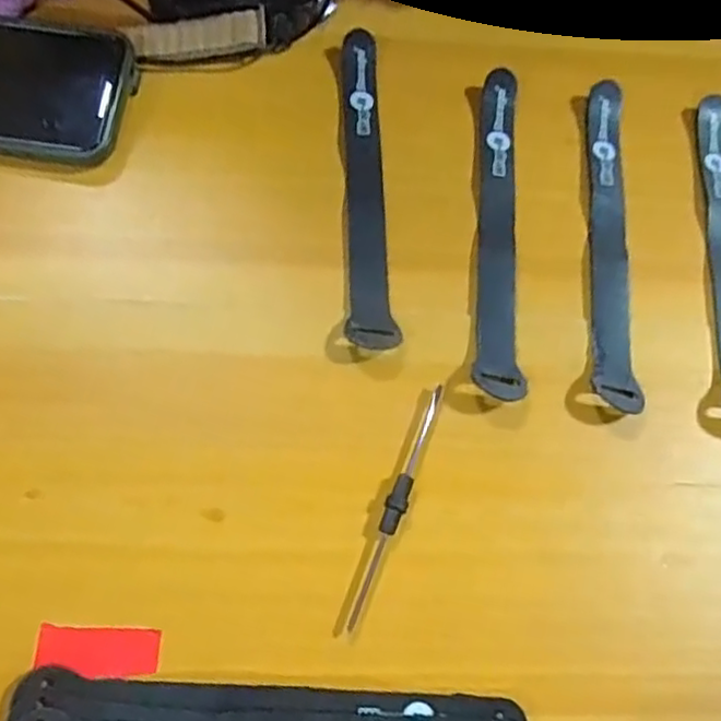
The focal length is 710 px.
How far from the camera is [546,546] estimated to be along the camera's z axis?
12.15 inches

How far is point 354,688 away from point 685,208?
296mm

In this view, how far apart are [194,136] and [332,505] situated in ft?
0.707

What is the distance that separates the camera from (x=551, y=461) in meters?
0.326

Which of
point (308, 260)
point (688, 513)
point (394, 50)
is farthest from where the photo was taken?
point (394, 50)

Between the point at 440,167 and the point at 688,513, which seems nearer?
the point at 688,513

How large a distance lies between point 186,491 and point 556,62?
0.324m

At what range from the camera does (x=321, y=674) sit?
287 millimetres

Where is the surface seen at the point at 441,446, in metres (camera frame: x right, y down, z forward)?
(0.037, 0.039, 0.325)

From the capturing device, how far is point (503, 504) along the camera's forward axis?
316 mm

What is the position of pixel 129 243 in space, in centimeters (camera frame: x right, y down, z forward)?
(-11.9, -6.1, 36.5)

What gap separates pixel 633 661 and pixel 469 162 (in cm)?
25.8

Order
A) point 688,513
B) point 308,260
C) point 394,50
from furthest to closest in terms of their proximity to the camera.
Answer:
point 394,50, point 308,260, point 688,513

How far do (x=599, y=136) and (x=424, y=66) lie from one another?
0.108 meters

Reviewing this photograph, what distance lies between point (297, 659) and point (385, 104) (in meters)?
0.291

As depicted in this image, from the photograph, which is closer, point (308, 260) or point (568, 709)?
point (568, 709)

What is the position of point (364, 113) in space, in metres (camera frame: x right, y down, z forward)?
(0.002, -0.138, 0.394)

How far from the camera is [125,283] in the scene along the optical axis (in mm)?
356

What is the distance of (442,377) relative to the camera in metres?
0.337

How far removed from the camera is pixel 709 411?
342 millimetres

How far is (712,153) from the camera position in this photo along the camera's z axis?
0.395m

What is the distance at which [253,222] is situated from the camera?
1.223 ft

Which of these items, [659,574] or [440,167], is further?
[440,167]
